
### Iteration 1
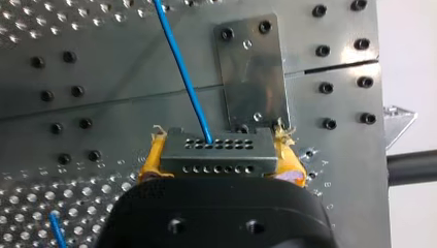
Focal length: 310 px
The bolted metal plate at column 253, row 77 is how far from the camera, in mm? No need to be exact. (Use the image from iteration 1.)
About 254 mm
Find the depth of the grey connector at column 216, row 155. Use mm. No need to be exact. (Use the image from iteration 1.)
About 111 mm

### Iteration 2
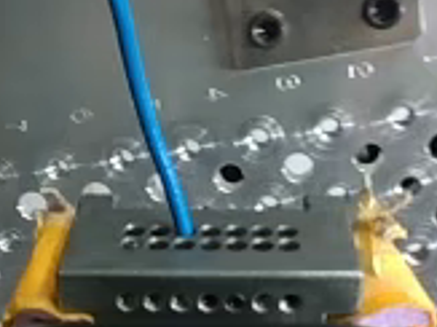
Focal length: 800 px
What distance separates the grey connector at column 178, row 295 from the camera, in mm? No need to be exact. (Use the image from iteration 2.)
About 111 mm
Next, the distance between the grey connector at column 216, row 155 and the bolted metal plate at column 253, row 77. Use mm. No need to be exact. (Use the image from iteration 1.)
About 155 mm
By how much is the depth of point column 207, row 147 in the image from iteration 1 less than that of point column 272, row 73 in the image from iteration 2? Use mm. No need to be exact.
109 mm
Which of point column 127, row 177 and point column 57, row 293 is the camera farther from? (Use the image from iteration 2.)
Point column 127, row 177
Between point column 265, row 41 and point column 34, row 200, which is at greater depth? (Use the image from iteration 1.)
Point column 34, row 200
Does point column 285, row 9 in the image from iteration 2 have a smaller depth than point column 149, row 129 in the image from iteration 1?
Yes
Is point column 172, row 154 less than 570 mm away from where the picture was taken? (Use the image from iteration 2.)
Yes
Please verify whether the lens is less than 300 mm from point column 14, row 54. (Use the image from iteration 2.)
Yes
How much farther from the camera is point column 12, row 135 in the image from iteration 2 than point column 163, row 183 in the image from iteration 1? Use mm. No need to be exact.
151 mm
